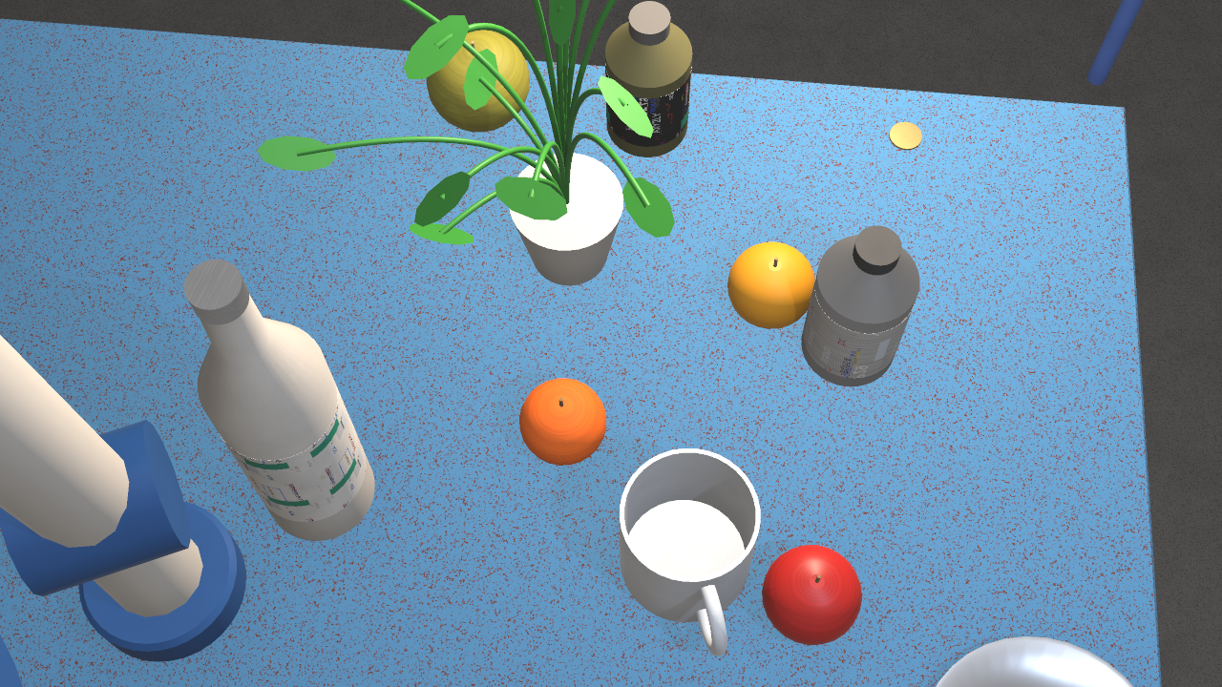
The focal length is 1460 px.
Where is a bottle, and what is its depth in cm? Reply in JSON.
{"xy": [859, 307], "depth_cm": 96.5}
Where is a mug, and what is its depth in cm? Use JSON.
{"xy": [688, 537], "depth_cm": 100.5}
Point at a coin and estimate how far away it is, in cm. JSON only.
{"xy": [905, 135], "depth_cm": 115.3}
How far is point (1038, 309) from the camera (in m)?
1.086
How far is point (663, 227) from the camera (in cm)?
82.9
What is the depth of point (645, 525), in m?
1.009
